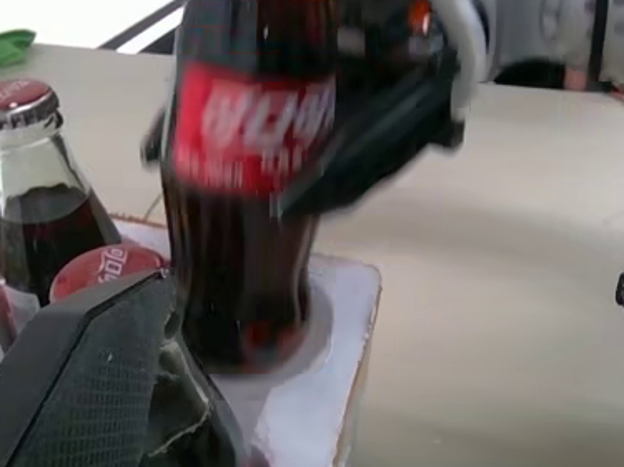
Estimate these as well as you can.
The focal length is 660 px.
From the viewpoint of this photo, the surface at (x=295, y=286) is 0.233 m away.
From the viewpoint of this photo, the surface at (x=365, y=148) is 0.197 m away.
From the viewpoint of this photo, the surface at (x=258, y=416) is 0.229 m away.
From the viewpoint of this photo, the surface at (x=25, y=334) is 0.074 m away.
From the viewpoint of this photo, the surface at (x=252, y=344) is 0.237 m away.
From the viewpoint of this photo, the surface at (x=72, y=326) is 0.074 m away.
